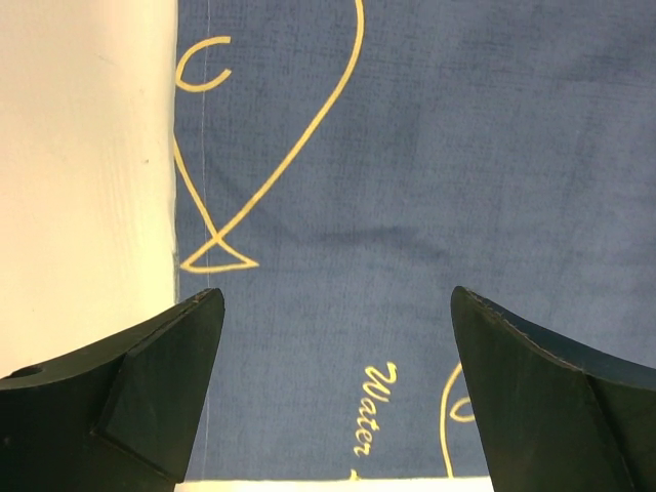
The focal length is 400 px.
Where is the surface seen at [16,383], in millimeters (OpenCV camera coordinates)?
(-52, 22, 65)

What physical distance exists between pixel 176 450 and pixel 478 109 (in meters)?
0.246

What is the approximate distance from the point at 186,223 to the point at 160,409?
0.565ft

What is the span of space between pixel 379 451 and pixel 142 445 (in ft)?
0.927

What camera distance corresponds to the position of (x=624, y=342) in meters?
0.327

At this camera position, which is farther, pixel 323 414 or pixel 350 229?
pixel 323 414

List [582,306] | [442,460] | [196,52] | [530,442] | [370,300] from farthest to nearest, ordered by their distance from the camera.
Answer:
[442,460] → [582,306] → [370,300] → [196,52] → [530,442]

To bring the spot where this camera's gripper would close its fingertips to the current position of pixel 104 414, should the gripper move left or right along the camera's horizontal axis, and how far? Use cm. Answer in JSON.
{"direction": "left", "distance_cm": 4.5}

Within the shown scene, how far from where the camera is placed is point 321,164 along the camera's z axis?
25.3 centimetres

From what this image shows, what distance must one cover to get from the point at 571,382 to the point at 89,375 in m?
0.088

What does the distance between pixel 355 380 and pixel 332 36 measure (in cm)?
23.8

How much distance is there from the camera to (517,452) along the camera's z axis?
0.095m

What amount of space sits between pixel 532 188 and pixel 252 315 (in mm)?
213

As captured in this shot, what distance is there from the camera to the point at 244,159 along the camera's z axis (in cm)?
24.6

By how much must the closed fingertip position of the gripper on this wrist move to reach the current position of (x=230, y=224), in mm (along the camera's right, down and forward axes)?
(-67, -33, 108)

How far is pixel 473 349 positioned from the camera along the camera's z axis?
0.411 ft

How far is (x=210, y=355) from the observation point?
0.448 feet

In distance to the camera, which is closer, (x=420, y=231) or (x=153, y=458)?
(x=153, y=458)

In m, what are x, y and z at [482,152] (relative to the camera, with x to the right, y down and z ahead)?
(0.098, -0.062, 0.264)

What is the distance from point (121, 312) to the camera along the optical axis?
0.269m

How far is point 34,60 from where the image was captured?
0.222m

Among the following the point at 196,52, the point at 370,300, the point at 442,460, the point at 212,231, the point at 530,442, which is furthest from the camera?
the point at 442,460

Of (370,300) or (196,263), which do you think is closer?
(196,263)

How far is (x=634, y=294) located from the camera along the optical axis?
31.3 centimetres

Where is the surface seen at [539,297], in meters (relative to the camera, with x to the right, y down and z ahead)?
(0.157, 0.039, 0.303)

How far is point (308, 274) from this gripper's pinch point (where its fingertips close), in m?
0.127

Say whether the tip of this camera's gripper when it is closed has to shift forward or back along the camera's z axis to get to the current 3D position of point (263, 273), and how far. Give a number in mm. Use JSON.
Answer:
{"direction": "forward", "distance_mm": 121}
